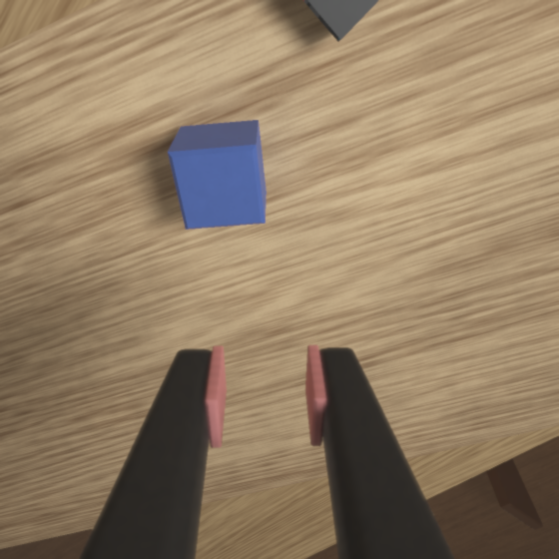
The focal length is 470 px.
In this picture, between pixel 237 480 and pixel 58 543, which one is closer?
pixel 237 480

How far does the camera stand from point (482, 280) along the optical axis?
21.2 cm

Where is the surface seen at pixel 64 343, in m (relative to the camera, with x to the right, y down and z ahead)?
(-0.107, 0.032, 0.233)

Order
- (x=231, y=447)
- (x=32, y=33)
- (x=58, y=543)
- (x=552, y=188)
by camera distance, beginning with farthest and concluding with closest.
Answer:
(x=58, y=543)
(x=231, y=447)
(x=552, y=188)
(x=32, y=33)

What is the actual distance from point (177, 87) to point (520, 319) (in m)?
0.186

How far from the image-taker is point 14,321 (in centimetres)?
22.5

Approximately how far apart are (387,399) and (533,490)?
1.840m

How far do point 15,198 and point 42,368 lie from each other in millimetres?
99

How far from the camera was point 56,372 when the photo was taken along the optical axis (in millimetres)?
245

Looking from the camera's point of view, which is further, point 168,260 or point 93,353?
point 93,353

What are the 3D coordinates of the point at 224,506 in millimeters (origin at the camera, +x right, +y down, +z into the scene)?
(-39, 158, 325)

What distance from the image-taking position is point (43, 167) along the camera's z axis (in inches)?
7.06

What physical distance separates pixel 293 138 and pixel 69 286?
0.122 m

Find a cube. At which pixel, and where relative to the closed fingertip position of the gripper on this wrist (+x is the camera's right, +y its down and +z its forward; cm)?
(220, 174), offset (-1.7, -5.2, 5.8)

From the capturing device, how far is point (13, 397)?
0.257 m

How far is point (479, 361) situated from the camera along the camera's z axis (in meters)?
0.243

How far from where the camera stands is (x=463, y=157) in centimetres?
17.8

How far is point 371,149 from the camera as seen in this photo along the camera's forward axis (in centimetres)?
17.6
